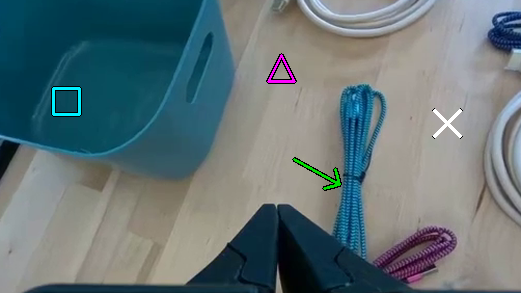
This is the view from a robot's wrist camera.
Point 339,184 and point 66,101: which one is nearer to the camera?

Point 339,184, it seems.

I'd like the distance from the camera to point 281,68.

It's 356 millimetres away.

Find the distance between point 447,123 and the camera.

Point 447,123 sits about 299 millimetres away.

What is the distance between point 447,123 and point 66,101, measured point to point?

It's about 416 millimetres.

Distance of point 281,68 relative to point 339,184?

Estimated: 137 millimetres.

